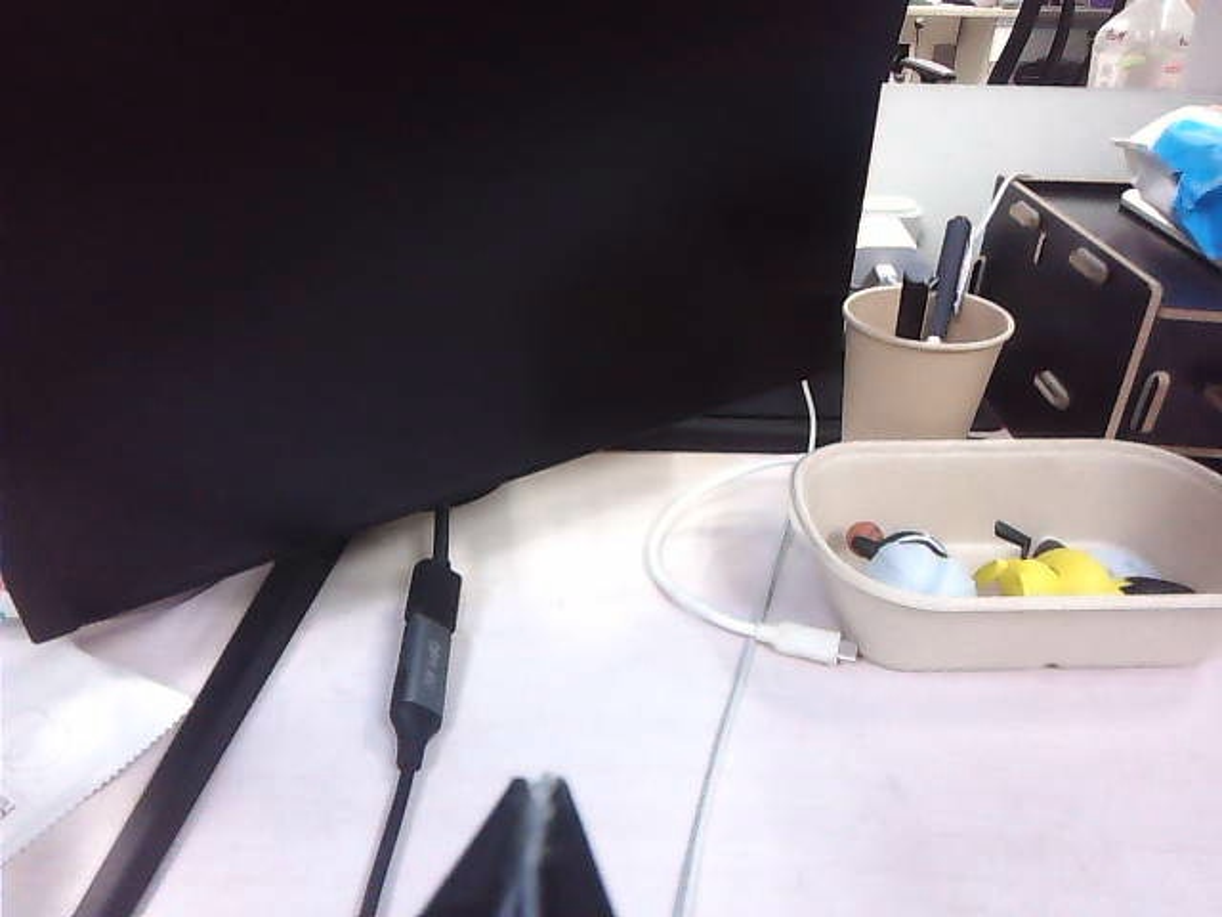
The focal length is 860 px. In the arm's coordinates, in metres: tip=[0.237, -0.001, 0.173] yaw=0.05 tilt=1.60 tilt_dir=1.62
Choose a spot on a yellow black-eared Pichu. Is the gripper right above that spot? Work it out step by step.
Yellow black-eared Pichu: pixel (1070, 570)
Going straight down, the gripper lands: below the picture
Offset right in the picture ≈ 0.186 m
Offset up in the picture ≈ 0.220 m
Picture right, in the arm's axes = (cos(yaw), sin(yaw)) = (cos(0.05), sin(0.05)) = (0.999, 0.050)
Picture up, in the arm's axes = (-sin(yaw), cos(yaw)) = (-0.050, 0.999)
Move = offset right × picture right + offset up × picture up = 0.186 × (0.999, 0.050) + 0.220 × (-0.050, 0.999) = (0.175, 0.229) m
Target = tip + move = (0.237, -0.001) + (0.175, 0.229) = (0.412, 0.228) m
Length of the move = √(0.175² + 0.229²) = 0.288 m
Lined up (within 0.02 m)? 0.288 ≥ 0.02, so no
